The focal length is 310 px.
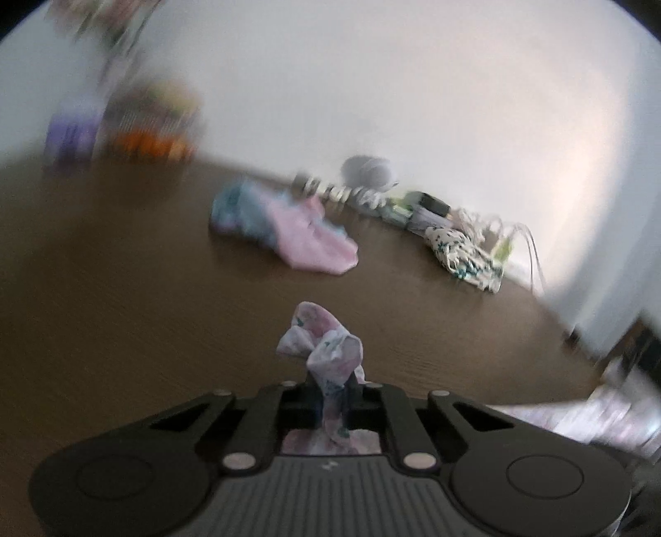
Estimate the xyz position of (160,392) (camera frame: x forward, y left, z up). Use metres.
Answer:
(0.162, 0.105, -0.057)

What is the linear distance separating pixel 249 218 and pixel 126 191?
8.75 inches

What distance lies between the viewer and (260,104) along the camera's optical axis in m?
0.596

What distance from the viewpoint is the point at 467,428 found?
6.9cm

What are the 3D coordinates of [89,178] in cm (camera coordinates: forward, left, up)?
(35.6, 39.5, 19.6)

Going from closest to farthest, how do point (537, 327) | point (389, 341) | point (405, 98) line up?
1. point (389, 341)
2. point (537, 327)
3. point (405, 98)

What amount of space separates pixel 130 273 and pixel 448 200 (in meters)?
0.723

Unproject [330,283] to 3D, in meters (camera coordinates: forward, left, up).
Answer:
(0.347, 0.001, 0.017)

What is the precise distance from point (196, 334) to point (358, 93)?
2.106ft

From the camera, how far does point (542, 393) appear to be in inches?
12.53

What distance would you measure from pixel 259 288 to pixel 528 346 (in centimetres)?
41.6

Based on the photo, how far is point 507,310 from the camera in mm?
520

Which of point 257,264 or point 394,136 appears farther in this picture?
point 394,136

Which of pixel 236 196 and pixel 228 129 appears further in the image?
pixel 228 129

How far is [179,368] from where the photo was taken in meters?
0.183

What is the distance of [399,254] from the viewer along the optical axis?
1.717 ft

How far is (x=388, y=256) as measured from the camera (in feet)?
1.607

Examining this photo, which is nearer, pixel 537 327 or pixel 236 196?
pixel 236 196

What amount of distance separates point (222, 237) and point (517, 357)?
422 mm

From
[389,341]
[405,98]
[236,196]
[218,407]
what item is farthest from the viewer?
[405,98]

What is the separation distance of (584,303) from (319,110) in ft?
3.730

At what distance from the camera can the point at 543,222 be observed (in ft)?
2.429

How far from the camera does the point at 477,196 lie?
28.02 inches
